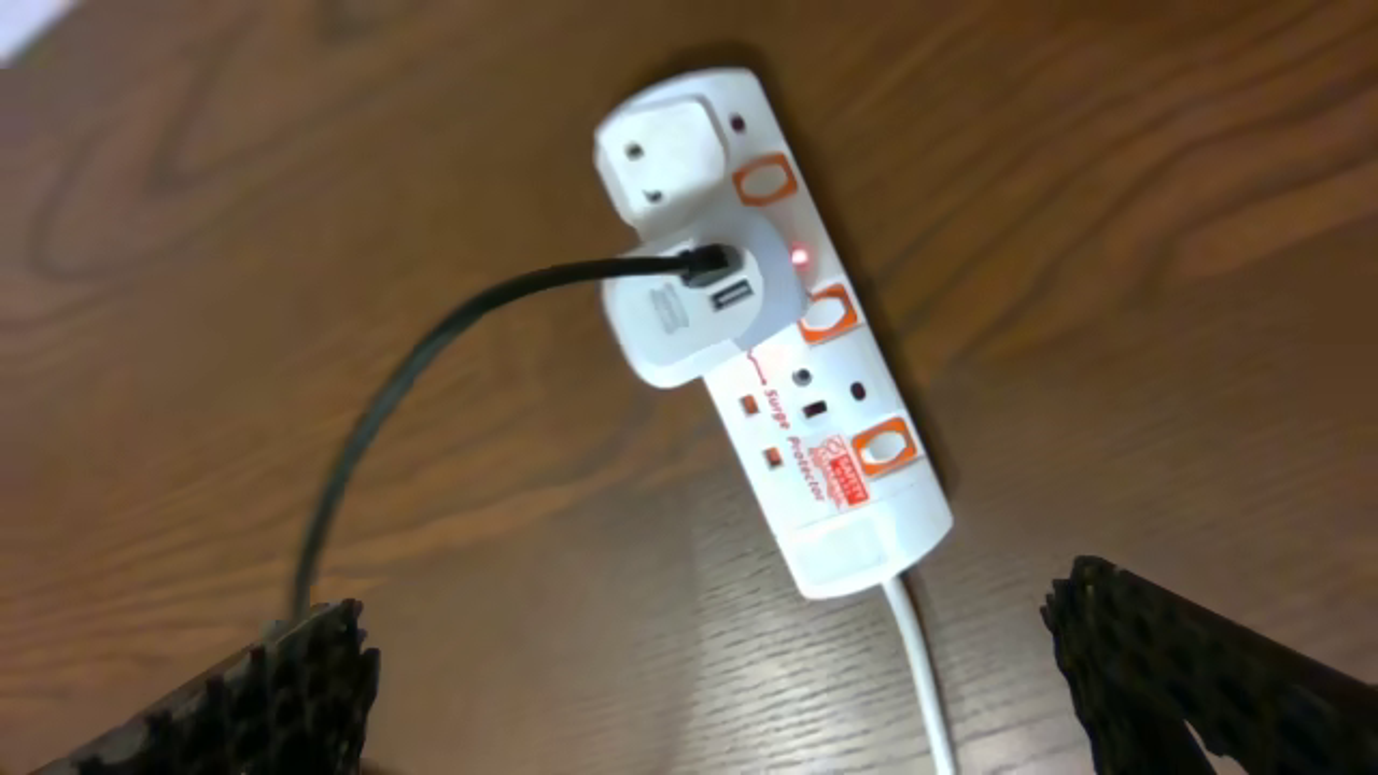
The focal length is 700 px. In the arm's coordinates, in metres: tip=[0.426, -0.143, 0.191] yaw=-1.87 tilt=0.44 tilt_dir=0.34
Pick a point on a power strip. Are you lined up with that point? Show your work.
Power strip: pixel (830, 466)
Where the gripper would land: (810, 440)
Gap right in the picture ≈ 0.007 m
Gap up in the picture ≈ -0.009 m
Picture right, in the arm's axes = (cos(yaw), sin(yaw)) = (cos(-1.87), sin(-1.87)) = (-0.295, -0.956)
Picture up, in the arm's axes = (-sin(yaw), cos(yaw)) = (0.956, -0.295)
Move = gap right × picture right + gap up × picture up = 0.007 × (-0.295, -0.956) + (-0.009) × (0.956, -0.295) = (-0.011, -0.004) m
Goal = tip + move = (0.426, -0.143) + (-0.011, -0.004) = (0.415, -0.147) m
Distance to move = √((-0.011)² + (-0.004)²) = 0.012 m
Lined up (within 0.02 m)? 0.012 < 0.02, so yes
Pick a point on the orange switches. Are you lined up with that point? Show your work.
Orange switches: pixel (827, 321)
Where the gripper would land: (810, 440)
Gap right in the picture ≈ 0.006 m
Gap up in the picture ≈ 0.045 m
Picture right, in the arm's axes = (cos(yaw), sin(yaw)) = (cos(-1.87), sin(-1.87)) = (-0.295, -0.956)
Picture up, in the arm's axes = (-sin(yaw), cos(yaw)) = (0.956, -0.295)
Move = gap right × picture right + gap up × picture up = 0.006 × (-0.295, -0.956) + 0.045 × (0.956, -0.295) = (0.041, -0.019) m
Goal = tip + move = (0.426, -0.143) + (0.041, -0.019) = (0.467, -0.162) m
Distance to move = √(0.041² + (-0.019)²) = 0.045 m
Lined up (within 0.02 m)? 0.045 ≥ 0.02, so no
